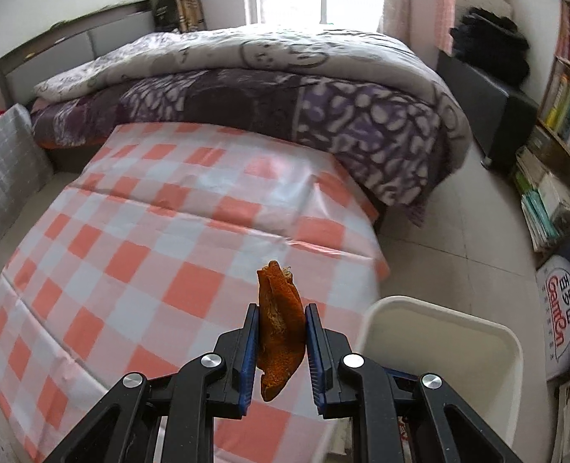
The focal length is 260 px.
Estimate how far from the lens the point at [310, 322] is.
101 millimeters.
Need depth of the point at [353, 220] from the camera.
349 millimeters.
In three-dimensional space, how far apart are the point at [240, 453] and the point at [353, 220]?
311 millimeters.
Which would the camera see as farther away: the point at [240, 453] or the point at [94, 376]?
The point at [94, 376].
